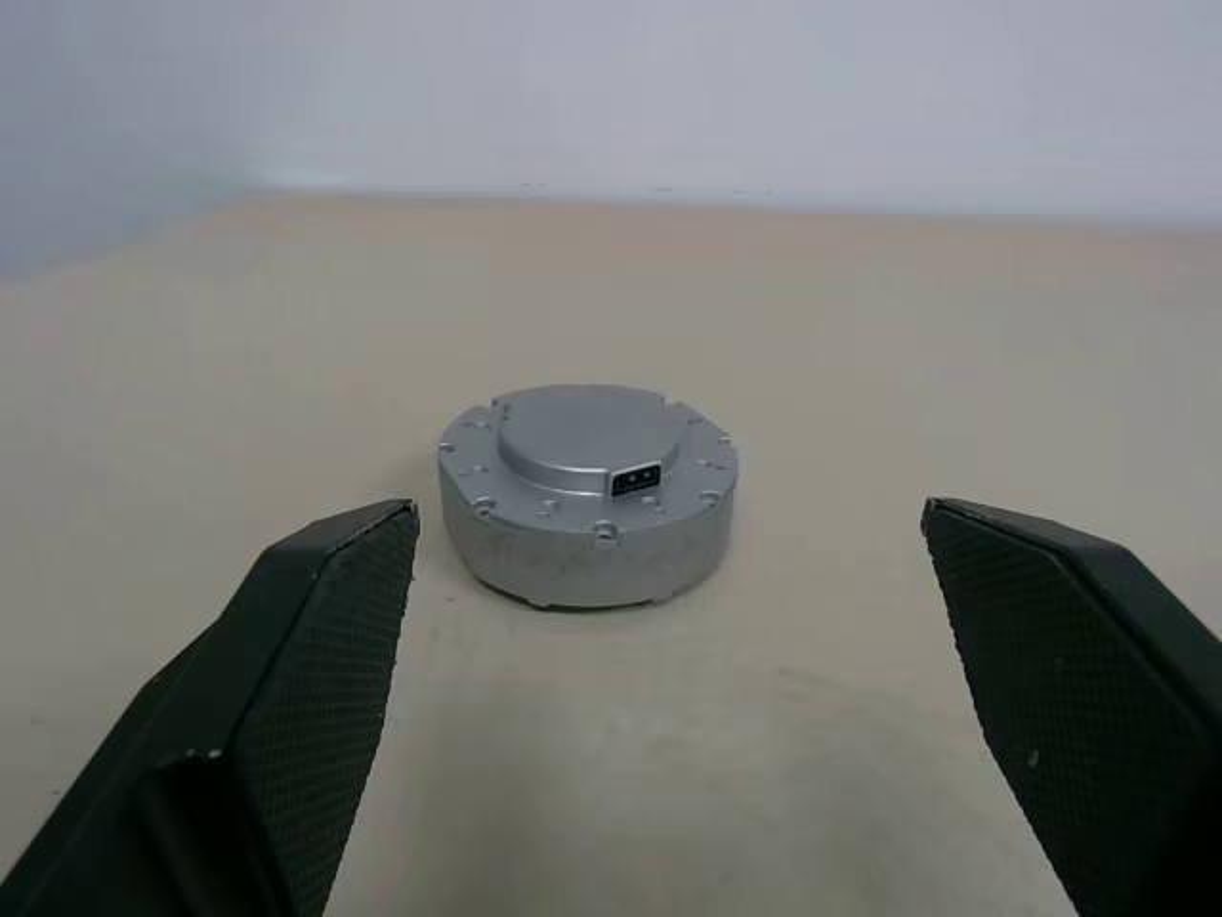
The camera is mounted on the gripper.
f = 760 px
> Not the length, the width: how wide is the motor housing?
Roughly 8.4 cm.
